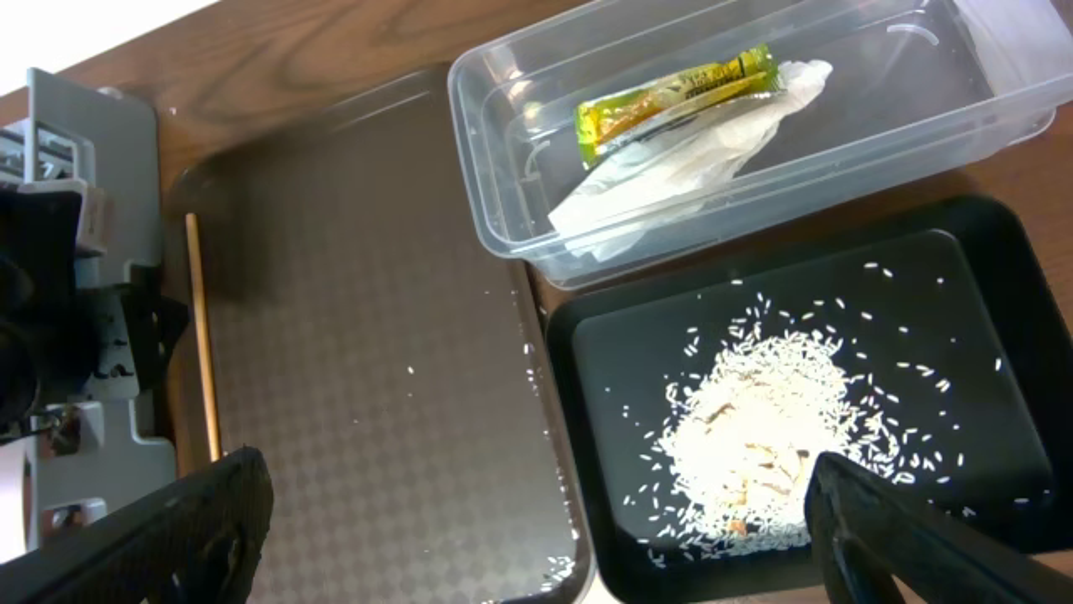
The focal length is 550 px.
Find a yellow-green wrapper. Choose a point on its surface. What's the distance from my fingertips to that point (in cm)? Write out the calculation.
Where the fingertips would meet: at (530, 499), depth ≈ 9.5 cm
Yellow-green wrapper: at (609, 114), depth ≈ 37.2 cm
Ahead = object depth − fingertip depth = 37.2 − 9.5 = 27.7 cm
Right of the fingertips ≈ 5.3 cm
Down from the fingertips ≈ -16.1 cm
Straight-line distance = √(ahead² + right² + down²) = √(27.7² + 5.3² + (-16.1)²) = 32.5 cm
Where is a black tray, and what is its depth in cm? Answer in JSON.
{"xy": [981, 317], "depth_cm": 32.0}
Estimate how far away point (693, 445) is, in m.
0.348
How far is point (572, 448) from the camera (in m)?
0.357
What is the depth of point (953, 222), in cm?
32.9
